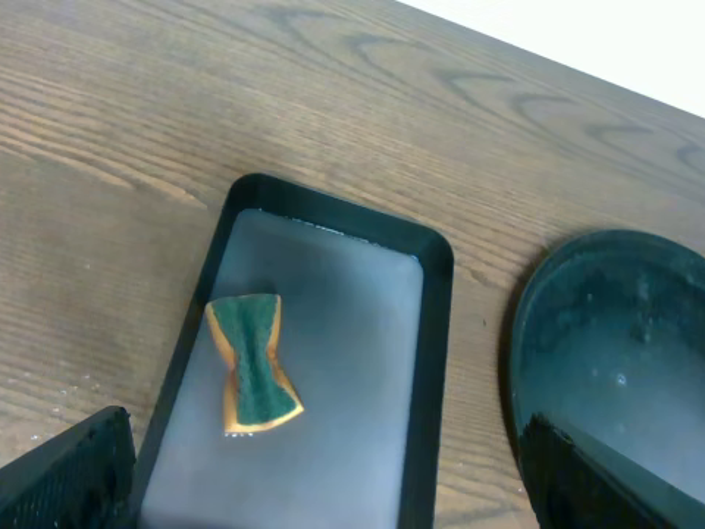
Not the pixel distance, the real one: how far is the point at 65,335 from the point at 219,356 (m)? 0.104 m
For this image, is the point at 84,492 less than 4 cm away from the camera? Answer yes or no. No
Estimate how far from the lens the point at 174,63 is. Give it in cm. 43.2 cm
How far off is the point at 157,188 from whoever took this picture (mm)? 376 mm
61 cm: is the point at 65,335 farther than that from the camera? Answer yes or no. No
